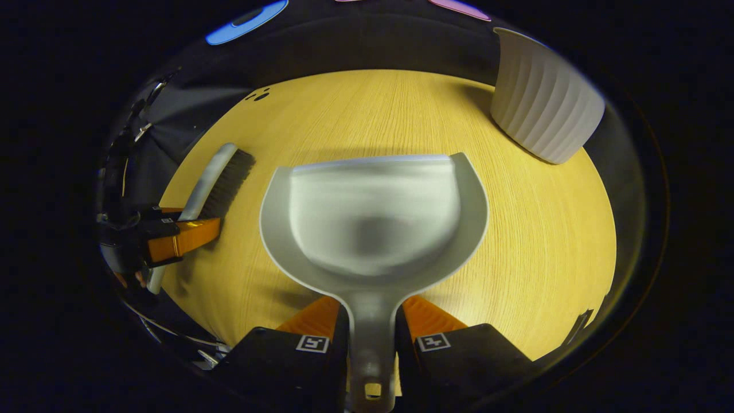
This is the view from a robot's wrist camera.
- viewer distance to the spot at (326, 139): 24 cm
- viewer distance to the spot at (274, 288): 15 cm
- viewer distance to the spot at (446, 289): 13 cm
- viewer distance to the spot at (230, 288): 15 cm
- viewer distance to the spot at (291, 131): 26 cm
